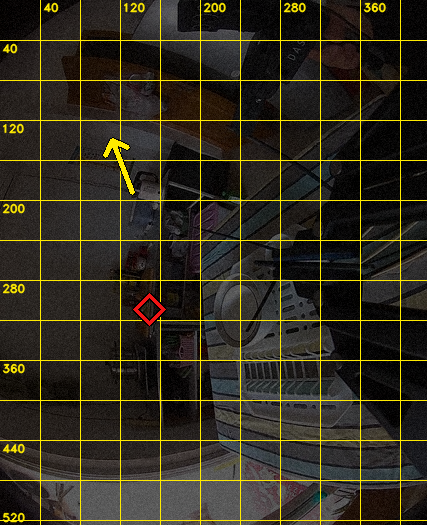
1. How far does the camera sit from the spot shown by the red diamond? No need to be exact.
1.13 m
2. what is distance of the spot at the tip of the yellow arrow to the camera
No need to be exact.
1.56 m
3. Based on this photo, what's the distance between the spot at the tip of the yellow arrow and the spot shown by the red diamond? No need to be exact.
1.79 m
